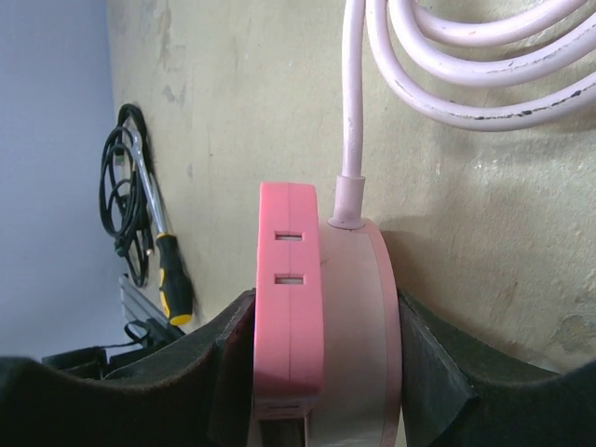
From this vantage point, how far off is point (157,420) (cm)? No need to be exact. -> 6
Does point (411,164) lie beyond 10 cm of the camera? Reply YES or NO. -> YES
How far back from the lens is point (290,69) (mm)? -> 238
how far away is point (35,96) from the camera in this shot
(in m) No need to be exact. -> 0.63
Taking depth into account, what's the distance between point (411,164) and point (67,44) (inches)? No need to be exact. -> 26
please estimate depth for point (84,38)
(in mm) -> 655
